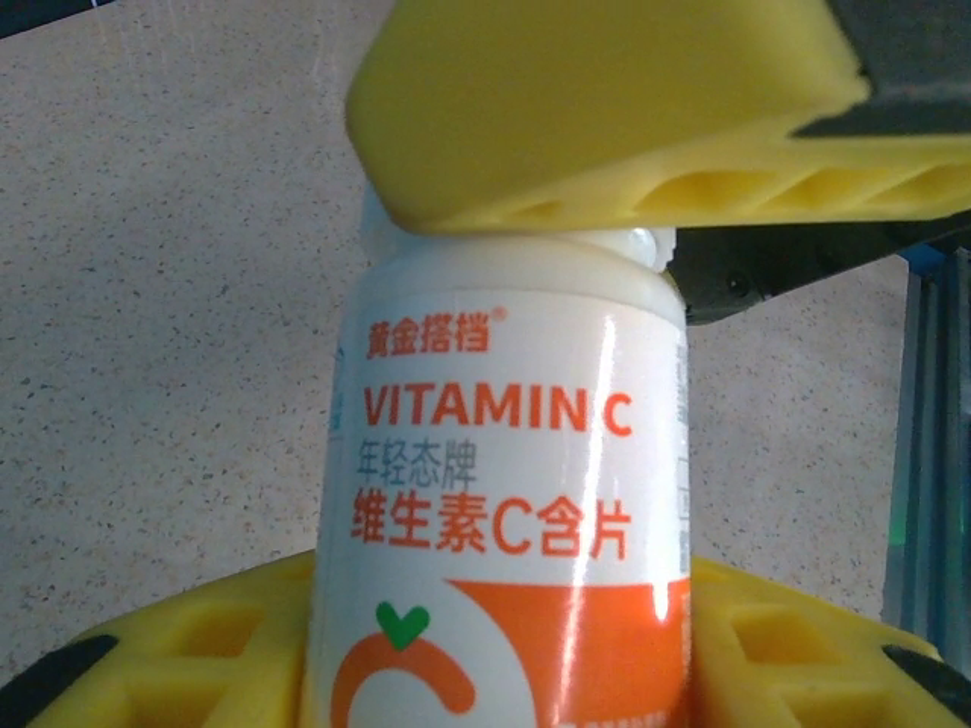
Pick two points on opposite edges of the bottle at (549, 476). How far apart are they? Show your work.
True span ≈ 3.8 cm
Edge pixels: (329, 462), (686, 485)
Apparent span = √((686 - 329)² + (485 - 462)²) = 358 px
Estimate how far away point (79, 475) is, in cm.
27.4
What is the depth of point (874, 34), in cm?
3.7
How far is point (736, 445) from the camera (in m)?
0.368
